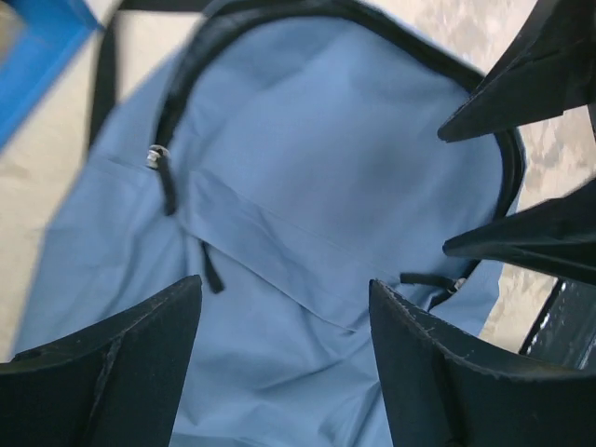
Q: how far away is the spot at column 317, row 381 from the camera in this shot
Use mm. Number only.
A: 309
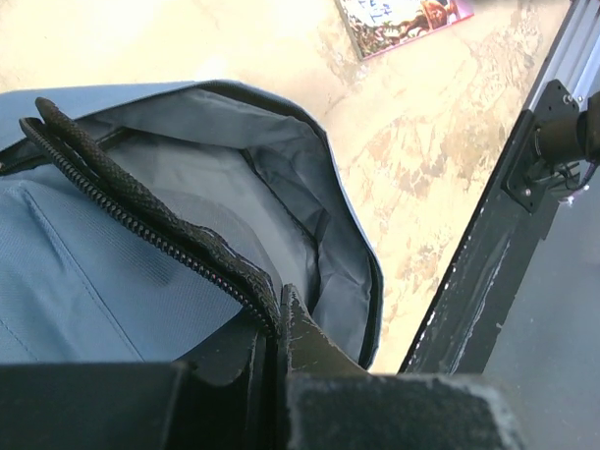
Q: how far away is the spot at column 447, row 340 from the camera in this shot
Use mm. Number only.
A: 465
